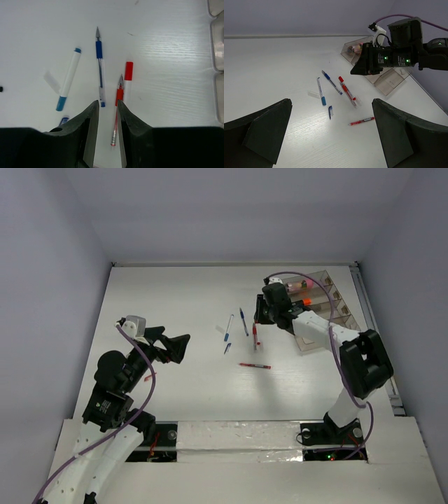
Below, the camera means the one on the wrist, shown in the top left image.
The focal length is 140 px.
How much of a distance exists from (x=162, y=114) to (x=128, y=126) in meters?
0.17

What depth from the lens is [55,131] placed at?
0.07 m

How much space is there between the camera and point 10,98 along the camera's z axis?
0.29m

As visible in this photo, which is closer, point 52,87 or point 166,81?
point 166,81

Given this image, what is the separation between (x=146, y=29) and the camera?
22.3 cm

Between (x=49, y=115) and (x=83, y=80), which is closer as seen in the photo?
(x=83, y=80)

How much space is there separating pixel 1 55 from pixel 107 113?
260mm

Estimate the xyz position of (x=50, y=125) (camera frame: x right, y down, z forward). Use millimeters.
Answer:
(-123, 81, 274)

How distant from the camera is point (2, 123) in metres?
0.30

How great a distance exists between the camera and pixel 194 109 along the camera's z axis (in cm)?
21.3

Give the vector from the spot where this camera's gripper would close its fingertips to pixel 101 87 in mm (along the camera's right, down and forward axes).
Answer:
(-13, -15, 94)

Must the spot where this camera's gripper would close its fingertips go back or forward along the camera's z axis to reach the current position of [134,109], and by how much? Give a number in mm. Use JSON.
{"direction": "forward", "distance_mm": 85}

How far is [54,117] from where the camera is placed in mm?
271

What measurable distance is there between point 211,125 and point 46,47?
0.32 m

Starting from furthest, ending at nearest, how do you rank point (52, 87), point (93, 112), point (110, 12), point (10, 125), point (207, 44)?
point (10, 125), point (52, 87), point (110, 12), point (207, 44), point (93, 112)

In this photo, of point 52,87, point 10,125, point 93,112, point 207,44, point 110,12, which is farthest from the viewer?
point 10,125

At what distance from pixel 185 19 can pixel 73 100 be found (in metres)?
0.23

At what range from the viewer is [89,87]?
251 millimetres

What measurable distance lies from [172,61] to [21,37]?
29.2cm

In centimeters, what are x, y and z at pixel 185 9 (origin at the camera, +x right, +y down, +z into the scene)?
(11.2, -11.5, 20.8)

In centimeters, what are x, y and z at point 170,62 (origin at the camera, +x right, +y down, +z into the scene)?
(9.1, -3.6, 21.7)

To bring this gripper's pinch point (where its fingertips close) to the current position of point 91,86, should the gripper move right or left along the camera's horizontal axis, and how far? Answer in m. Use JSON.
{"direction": "left", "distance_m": 0.032}

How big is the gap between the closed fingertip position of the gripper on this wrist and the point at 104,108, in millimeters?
100

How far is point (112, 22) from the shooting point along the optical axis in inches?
9.24

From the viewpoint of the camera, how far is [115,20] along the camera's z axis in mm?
233

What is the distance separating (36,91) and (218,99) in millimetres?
319

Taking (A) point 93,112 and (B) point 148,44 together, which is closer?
(A) point 93,112
